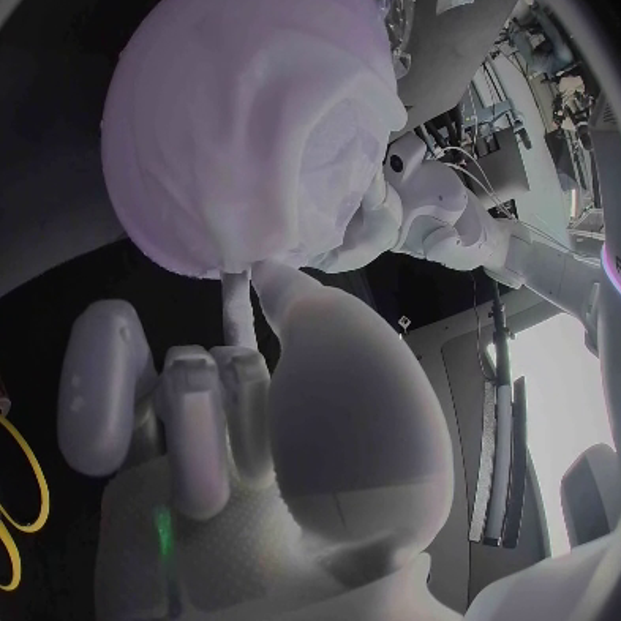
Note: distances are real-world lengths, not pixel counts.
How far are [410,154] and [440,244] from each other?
0.102 metres

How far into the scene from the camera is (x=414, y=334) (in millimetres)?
2606

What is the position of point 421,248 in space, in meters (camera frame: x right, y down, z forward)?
(0.163, -0.072, 0.289)

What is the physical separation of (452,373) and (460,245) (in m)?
2.029

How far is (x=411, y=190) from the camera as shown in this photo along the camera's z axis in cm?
23.6

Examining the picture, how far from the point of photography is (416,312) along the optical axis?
263.0 cm

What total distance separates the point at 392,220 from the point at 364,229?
35 mm

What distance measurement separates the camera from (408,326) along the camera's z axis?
270.7 cm

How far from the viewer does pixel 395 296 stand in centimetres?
265.9

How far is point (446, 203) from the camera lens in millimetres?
224

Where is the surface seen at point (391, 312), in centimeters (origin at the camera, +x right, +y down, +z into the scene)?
(105.5, 0.9, 270.8)

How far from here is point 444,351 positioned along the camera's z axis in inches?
82.20

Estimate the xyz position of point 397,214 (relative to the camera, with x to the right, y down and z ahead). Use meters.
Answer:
(0.098, -0.086, 0.222)

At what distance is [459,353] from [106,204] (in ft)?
8.375

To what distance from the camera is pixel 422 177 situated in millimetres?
231

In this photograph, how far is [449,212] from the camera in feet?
0.747
